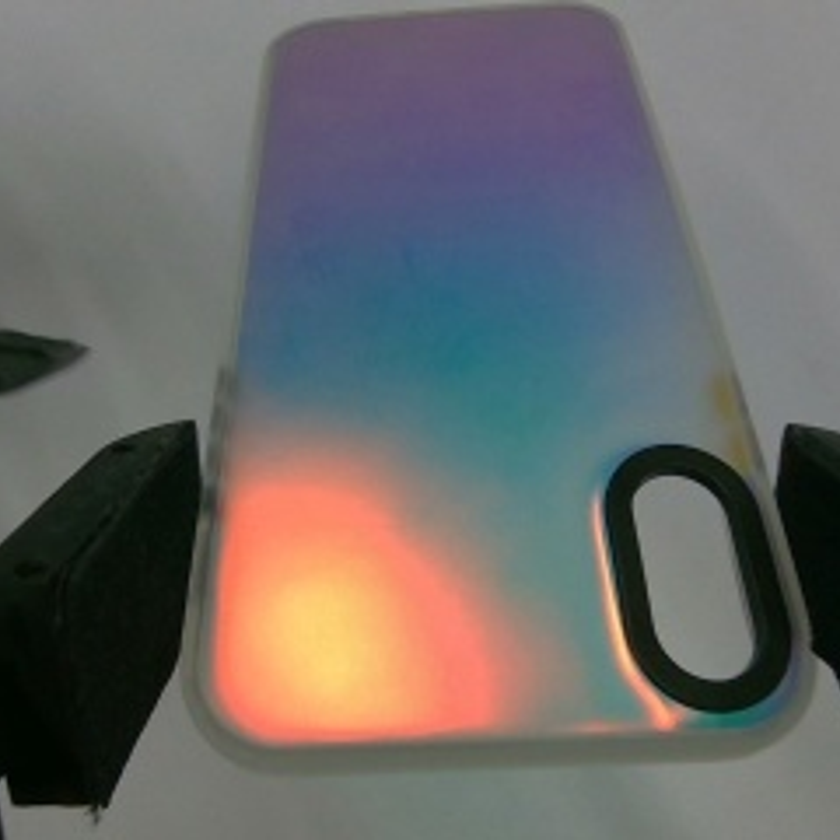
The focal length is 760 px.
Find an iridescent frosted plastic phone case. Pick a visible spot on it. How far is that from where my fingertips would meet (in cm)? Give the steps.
Where the fingertips would meet: at (478, 463), depth ≈ 11.2 cm
Iridescent frosted plastic phone case: at (484, 372), depth ≈ 9.3 cm
Ahead = object depth - fingertip depth = 9.3 - 11.2 = -1.9 cm
Right of the fingertips ≈ -0.1 cm
Down from the fingertips ≈ -1.2 cm
Straight-line distance = √(ahead² + right² + down²) = √((-1.9)² + (-0.1)² + (-1.2)²) = 2.2 cm
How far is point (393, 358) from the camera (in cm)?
9.4
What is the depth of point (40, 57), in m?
0.271
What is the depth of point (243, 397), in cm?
9.1
